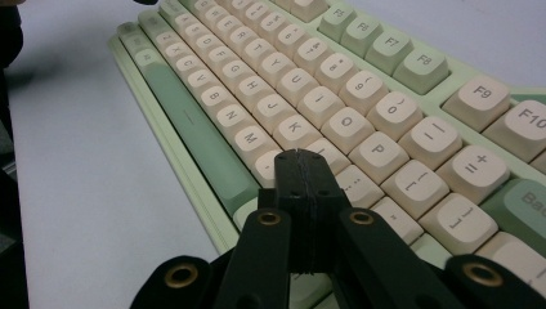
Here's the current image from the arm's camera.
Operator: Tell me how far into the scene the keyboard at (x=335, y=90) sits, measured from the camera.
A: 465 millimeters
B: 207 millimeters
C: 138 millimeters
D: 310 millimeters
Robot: C
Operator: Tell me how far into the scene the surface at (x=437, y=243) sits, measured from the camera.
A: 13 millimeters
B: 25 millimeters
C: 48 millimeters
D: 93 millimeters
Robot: D
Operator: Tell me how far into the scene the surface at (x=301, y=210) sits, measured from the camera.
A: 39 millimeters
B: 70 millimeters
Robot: B
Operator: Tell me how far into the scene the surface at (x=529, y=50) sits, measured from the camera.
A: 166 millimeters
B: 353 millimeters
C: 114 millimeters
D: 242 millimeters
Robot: A
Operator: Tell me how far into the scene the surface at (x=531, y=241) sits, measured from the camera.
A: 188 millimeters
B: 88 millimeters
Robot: B
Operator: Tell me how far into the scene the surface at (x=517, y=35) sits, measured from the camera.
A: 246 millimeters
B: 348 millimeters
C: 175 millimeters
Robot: C
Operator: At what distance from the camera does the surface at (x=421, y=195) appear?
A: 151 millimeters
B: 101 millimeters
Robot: B
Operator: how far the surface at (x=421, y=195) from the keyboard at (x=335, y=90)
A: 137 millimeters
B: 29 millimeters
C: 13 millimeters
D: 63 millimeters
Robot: D
